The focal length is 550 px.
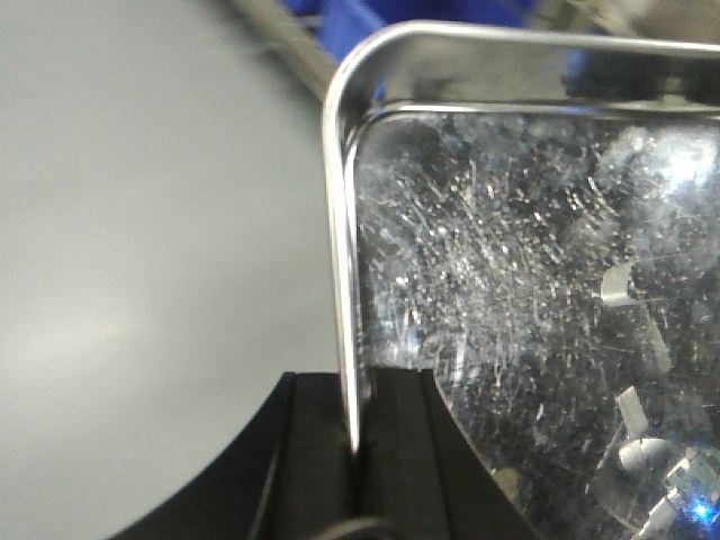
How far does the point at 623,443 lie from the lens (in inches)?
6.69

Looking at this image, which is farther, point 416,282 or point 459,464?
point 416,282

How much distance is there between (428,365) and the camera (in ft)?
0.520

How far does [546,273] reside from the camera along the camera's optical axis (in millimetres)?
178

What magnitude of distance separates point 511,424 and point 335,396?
8.1cm

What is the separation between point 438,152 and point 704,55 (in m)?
0.093

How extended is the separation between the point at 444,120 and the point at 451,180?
0.066ft

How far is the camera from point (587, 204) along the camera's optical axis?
7.42 inches

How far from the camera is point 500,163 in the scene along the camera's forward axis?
184 mm

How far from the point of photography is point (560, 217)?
185mm

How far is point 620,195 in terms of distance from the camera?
193mm

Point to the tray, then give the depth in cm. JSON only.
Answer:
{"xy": [506, 260], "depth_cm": 17.6}

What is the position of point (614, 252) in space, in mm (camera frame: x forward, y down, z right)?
(187, 3, 89)

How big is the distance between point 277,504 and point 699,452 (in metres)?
0.159

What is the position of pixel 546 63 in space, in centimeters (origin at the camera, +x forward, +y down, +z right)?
(17.3, -5.6, 6.2)

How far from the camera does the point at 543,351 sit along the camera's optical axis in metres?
0.171

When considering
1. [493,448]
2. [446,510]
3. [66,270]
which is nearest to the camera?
[446,510]

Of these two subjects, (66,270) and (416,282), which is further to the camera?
(66,270)
